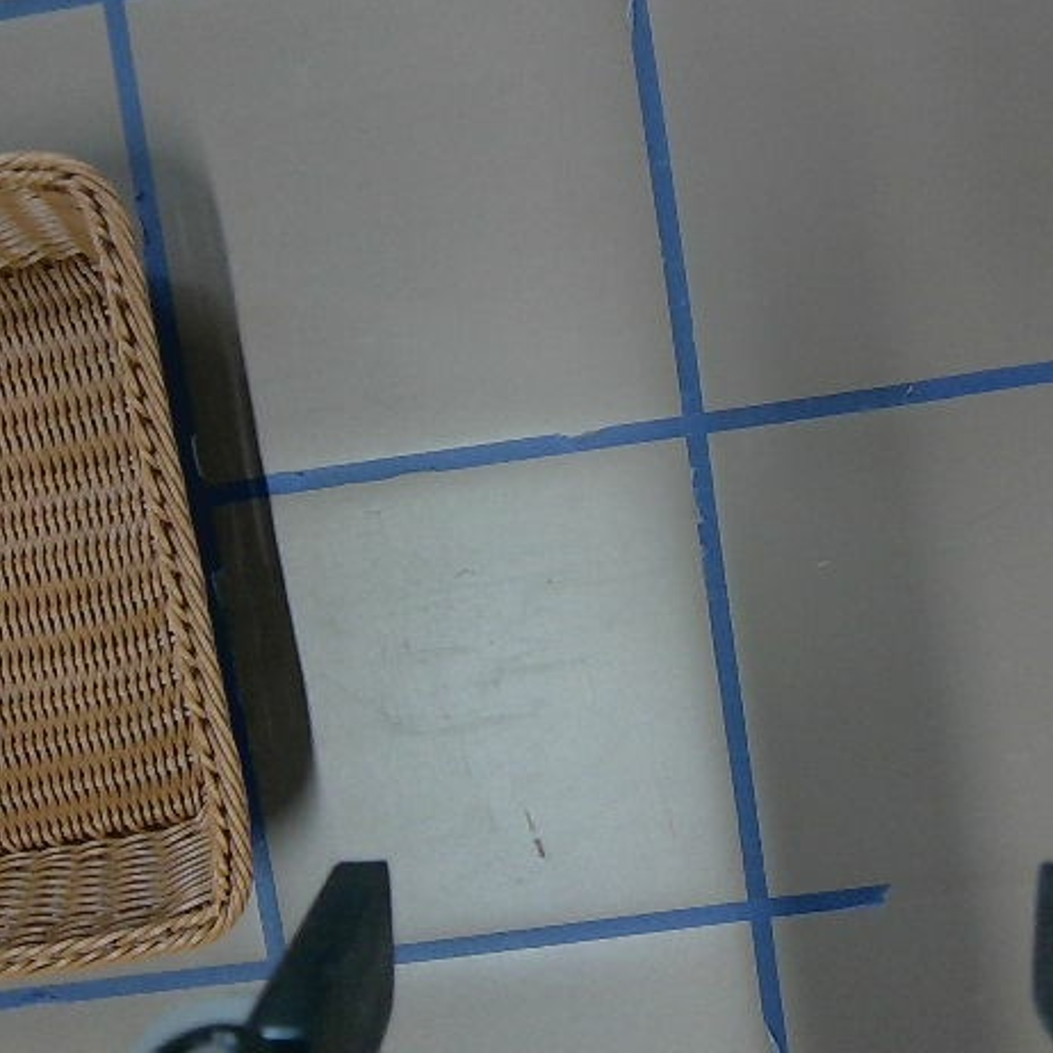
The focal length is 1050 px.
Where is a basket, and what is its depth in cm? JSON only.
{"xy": [28, 532], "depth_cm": 49.5}
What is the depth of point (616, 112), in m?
0.484
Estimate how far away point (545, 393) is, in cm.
49.6
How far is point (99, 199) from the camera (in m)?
0.425
